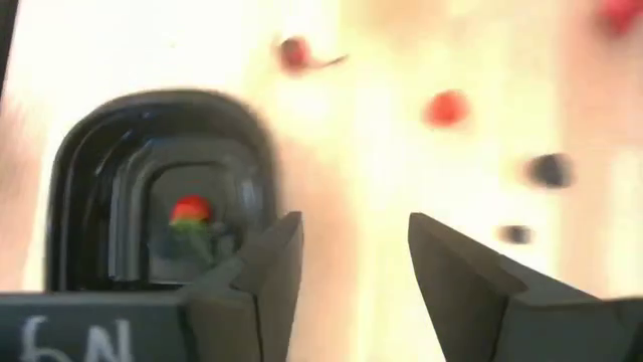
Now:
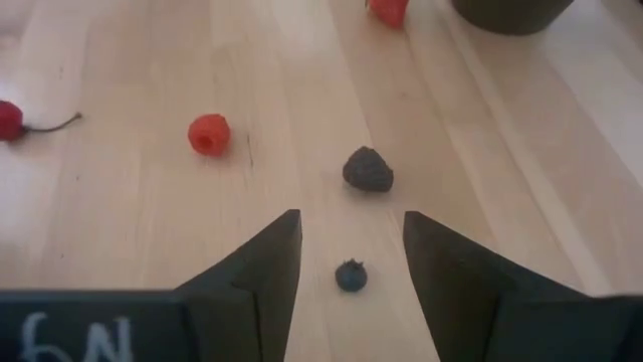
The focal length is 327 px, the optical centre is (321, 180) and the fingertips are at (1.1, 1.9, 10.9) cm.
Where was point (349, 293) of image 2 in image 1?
[520, 244]
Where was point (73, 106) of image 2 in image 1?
[340, 45]
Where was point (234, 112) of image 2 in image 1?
[465, 87]
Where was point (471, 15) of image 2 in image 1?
out of view
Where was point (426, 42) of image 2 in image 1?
out of view
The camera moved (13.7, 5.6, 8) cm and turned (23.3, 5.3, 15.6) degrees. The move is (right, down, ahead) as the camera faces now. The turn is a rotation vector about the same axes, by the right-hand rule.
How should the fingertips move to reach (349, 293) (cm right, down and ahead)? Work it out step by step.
Same point in image 1: (520, 244)
Lens distortion: small
Without the rotation = (520, 244) rotated by (-23.3, -5.3, -15.6) degrees = (534, 331)
Shift in x = 534 - 349 = 185 px
Pixels from centre = 534 - 321 = 213 px
Depth = (focal length * move right - pixels from centre * move ahead) / shift = (327 * 13.7 - 213 * 8) / 185 = (4479.9 - 1704) / 185 = 2775.9 / 185 = 15.0 cm
Right of the camera = (x - centre x) * depth / focal length = (349 - 321) * 15.0 / 327 = 1.3 cm
Down from the camera = (y - centre y) * depth / focal length = (293 - 180) * 15.0 / 327 = 5.2 cm
Offset = (right, down, depth) - fingertips = (1.3, 5.2, 15.0) - (1.1, 1.9, 10.9) = (0.2, 3.3, 4.1) cm
Between the fingers? no
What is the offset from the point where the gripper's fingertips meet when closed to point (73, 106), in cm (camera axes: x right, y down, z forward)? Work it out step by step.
Same point in image 1: (340, 45)
Lens distortion: small
Without the rotation = (340, 45) rotated by (-23.3, -5.3, -15.6) degrees = (292, 187)
Shift in x = 292 - 73 = 219 px
Pixels from centre = 292 - 321 = -29 px
Depth = (focal length * move right - pixels from centre * move ahead) / shift = (327 * 13.7 - (-29) * 8) / 219 = (4479.9 - (-232)) / 219 = 4711.9 / 219 = 21.5 cm
Right of the camera ~ -16.6 cm
Down from the camera ~ -5.0 cm
Offset = (right, down, depth) - fingertips = (-16.6, -5.0, 21.5) - (1.1, 1.9, 10.9) = (-17.7, -6.9, 10.6) cm
Between the fingers? no
